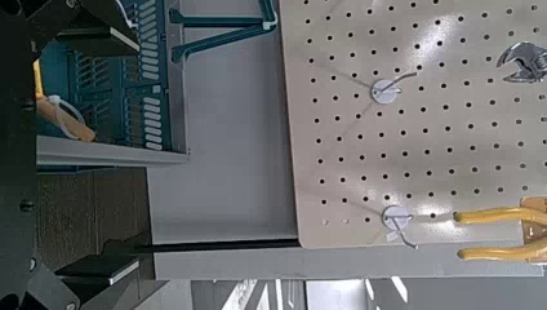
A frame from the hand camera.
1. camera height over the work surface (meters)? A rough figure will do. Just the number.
0.44
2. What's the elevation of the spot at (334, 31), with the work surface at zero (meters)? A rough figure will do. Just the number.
0.03
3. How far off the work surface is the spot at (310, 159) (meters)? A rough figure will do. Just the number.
0.03
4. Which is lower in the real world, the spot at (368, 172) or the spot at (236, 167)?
spot at (236, 167)
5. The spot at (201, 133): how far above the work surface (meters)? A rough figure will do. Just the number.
0.00
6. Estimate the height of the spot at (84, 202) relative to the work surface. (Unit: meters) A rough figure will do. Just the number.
0.13
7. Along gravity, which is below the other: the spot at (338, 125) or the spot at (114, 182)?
spot at (338, 125)
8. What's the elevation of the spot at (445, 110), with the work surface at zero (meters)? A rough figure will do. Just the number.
0.03
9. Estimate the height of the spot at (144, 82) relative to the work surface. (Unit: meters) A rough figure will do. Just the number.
0.15
